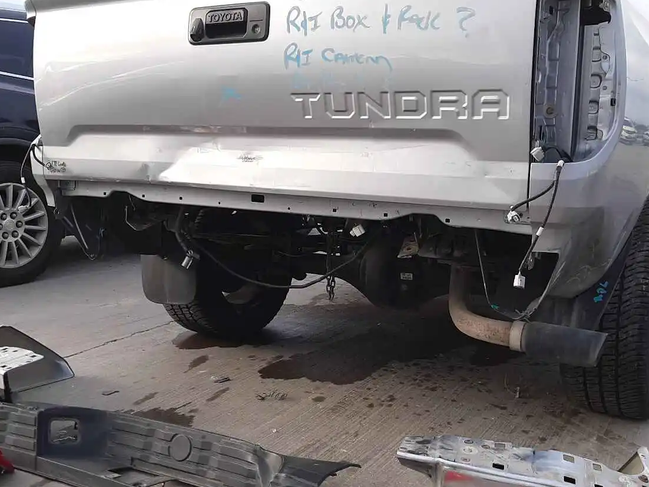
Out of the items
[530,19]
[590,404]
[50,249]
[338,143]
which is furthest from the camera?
[50,249]

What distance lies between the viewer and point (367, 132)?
7.76 ft

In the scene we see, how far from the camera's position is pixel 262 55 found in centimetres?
247

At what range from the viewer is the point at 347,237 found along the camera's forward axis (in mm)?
2987

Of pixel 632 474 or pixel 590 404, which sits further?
pixel 590 404

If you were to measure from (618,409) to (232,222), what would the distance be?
5.97 feet

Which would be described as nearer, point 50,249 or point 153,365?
point 153,365

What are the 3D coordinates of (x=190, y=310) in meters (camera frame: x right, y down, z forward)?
(-0.71, 0.36, 3.82)

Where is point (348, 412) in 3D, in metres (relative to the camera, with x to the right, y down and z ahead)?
(0.10, 0.72, 3.05)

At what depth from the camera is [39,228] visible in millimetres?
5305

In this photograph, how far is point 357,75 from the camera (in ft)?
7.57

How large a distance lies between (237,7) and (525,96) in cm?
107

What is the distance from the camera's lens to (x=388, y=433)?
9.34 ft

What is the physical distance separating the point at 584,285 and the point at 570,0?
3.04 feet

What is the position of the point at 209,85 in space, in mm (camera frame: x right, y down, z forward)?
(-413, -569, 2592)

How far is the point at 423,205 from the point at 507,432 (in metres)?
1.12

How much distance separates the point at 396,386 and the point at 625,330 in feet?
3.65

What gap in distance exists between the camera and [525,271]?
2.34 m

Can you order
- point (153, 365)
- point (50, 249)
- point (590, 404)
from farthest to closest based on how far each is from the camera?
point (50, 249) → point (153, 365) → point (590, 404)

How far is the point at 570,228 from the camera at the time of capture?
2153 millimetres

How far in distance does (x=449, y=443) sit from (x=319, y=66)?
125 centimetres

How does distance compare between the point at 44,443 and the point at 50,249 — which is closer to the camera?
the point at 44,443

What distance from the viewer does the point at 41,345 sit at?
3297 mm
